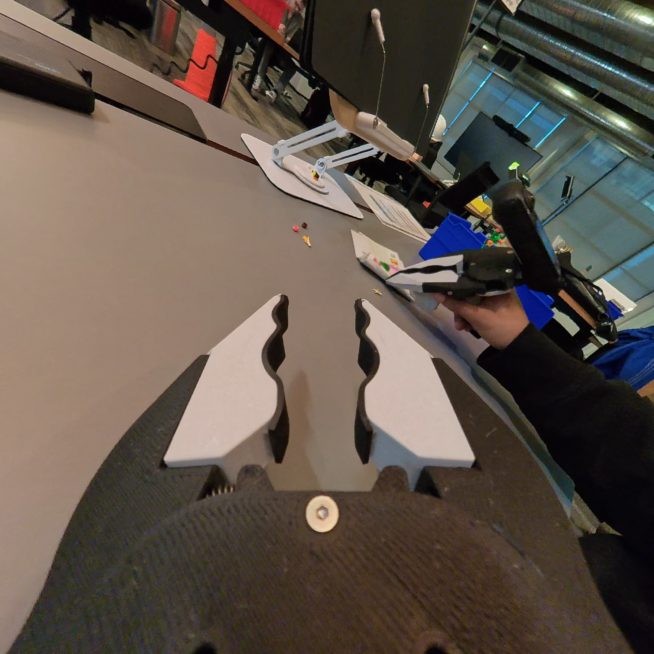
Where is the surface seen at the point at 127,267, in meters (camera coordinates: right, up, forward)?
(-0.133, 0.040, 0.184)

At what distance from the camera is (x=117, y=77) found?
0.34m

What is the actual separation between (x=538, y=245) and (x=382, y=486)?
1.015ft

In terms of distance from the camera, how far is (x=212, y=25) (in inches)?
46.37

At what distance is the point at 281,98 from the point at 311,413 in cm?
596.7

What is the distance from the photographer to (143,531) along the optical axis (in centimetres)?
5.1

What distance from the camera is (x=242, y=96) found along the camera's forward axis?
3310 millimetres

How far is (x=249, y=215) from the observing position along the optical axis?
0.32 meters

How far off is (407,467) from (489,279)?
0.980 ft

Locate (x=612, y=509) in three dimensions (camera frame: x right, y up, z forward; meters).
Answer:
(0.310, -0.197, 0.298)

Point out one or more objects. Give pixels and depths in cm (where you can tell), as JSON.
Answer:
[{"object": "booklet", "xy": [377, 255]}, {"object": "black box", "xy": [42, 81], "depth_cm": 22.8}]

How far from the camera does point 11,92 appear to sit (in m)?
0.22

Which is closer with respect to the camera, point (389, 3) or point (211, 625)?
point (211, 625)

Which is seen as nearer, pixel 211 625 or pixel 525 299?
pixel 211 625

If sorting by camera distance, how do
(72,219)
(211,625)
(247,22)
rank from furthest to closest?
(247,22)
(72,219)
(211,625)

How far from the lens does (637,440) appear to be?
0.937 ft

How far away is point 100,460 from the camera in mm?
118

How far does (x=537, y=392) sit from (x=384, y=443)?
365mm
